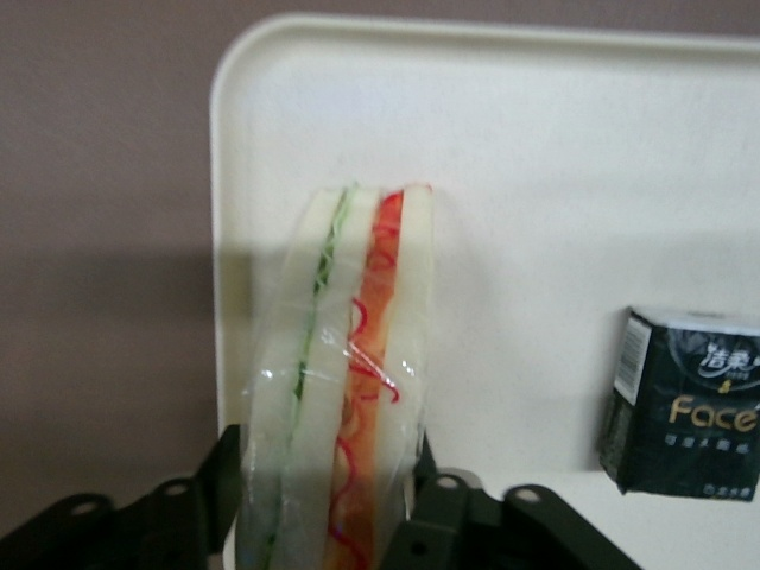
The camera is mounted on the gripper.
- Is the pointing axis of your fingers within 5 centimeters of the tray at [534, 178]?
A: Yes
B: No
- B
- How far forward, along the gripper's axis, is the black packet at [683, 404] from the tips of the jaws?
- 1.2 centimeters.
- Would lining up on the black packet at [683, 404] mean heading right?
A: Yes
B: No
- A
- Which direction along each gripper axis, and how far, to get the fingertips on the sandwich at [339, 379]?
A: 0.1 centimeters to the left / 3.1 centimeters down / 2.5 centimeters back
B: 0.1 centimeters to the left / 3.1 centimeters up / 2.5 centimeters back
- B
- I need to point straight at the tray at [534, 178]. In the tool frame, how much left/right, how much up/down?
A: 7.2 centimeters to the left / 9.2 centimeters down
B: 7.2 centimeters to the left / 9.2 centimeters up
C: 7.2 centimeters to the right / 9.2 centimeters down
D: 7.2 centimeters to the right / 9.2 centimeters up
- D
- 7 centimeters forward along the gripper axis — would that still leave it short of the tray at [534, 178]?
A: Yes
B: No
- B
